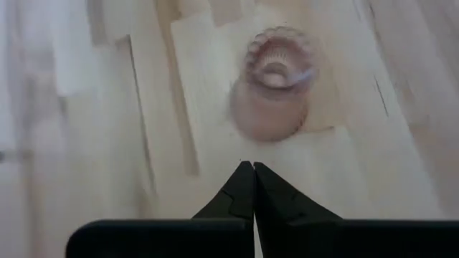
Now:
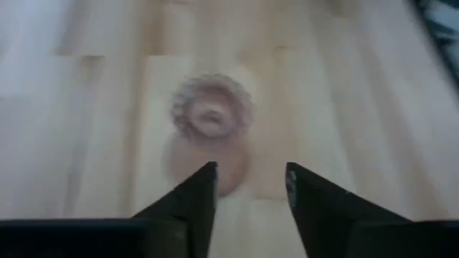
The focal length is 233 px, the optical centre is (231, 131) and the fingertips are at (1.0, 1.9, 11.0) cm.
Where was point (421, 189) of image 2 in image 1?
out of view
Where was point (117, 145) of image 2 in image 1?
[169, 112]
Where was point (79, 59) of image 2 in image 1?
[113, 45]
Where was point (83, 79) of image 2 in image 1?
[122, 62]
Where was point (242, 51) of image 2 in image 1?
out of view
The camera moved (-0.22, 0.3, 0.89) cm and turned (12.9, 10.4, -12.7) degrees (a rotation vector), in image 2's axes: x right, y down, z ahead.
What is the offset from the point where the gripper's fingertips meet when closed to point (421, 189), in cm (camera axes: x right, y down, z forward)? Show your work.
In image 1: out of view, so can't triangulate
Depth by eye ≈ 19.9 cm
Right of the camera ≈ 16.5 cm
Down from the camera ≈ 5.0 cm
From the fingertips = (right, down, depth) − fingertips = (16.5, 5.0, 19.9) − (1.0, 1.9, 11.0) = (15.5, 3.1, 8.9) cm
Between the fingers? no
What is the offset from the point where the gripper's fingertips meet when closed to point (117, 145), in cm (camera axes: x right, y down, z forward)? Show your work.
In image 1: (169, 112)
Lens distortion: small
Corrected for the turn = (169, 112) rotated by (-12.9, -10.4, 12.7) degrees = (121, 146)
Disparity in x = 121 − 117 = 4 px, too small to triangulate
Depth by eye ≈ 18.9 cm
Right of the camera = (x − centre x) × depth ÷ focal length = (117 − 231) × 18.9 ÷ 233 = -9.2 cm
Down from the camera = (y − centre y) × depth ÷ focal length = (145 − 131) × 18.9 ÷ 233 = 1.1 cm
From the fingertips = (right, down, depth) − fingertips = (-9.2, 1.1, 18.9) − (1.0, 1.9, 11.0) = (-10.2, -0.8, 7.9) cm
Between the fingers? no
